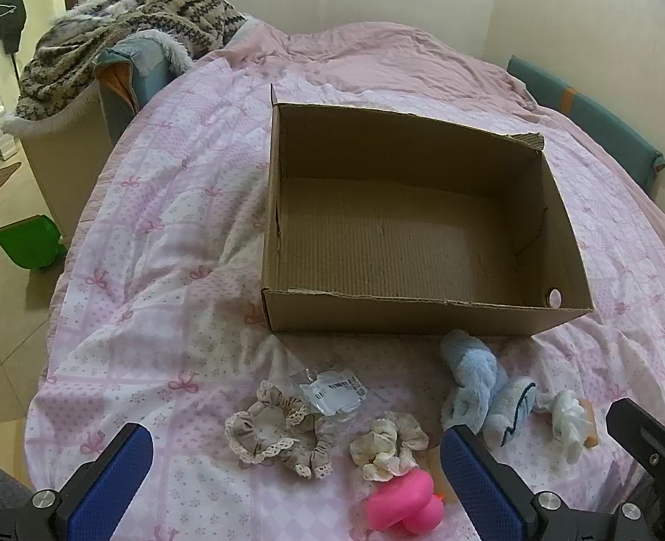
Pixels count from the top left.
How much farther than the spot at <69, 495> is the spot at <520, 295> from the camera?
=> 30.1 cm.
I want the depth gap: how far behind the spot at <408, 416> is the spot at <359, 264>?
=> 10.2 cm.
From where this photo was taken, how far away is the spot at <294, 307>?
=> 23.7 cm.
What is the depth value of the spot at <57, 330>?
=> 25.1 cm.
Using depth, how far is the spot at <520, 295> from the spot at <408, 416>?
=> 21.2 cm.
